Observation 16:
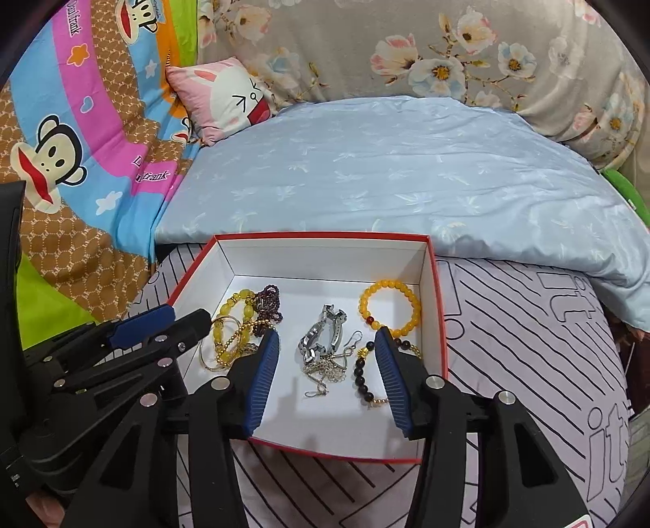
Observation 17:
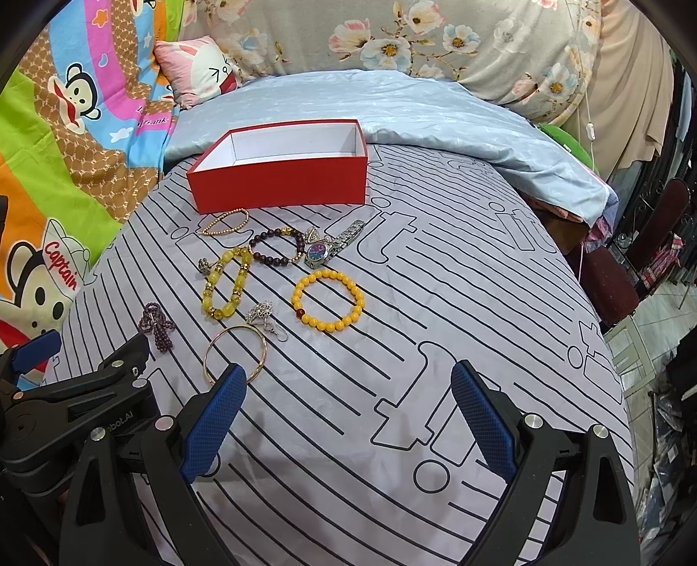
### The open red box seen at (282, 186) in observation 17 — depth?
About 30.8cm

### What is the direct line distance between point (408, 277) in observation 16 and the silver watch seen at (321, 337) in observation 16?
About 10.8cm

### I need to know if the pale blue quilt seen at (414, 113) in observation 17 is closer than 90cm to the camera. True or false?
True

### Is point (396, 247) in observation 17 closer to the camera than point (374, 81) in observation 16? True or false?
True

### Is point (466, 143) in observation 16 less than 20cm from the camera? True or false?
False

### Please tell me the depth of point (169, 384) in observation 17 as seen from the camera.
About 17.9cm

